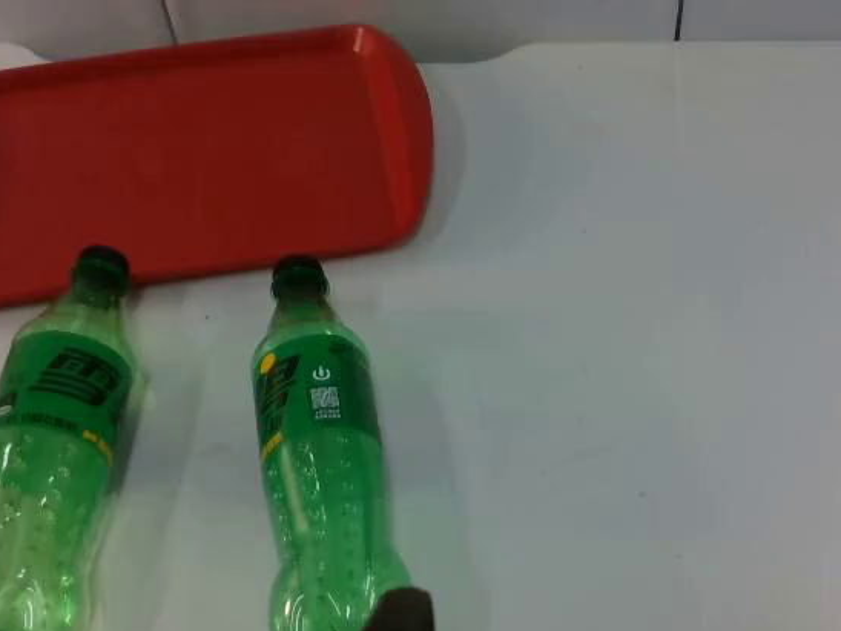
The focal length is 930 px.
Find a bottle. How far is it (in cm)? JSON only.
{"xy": [310, 369], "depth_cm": 44.3}
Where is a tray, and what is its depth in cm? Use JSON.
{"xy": [215, 157], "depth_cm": 64.8}
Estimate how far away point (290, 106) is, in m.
0.682
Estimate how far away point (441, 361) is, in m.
0.525
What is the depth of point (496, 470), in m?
0.476
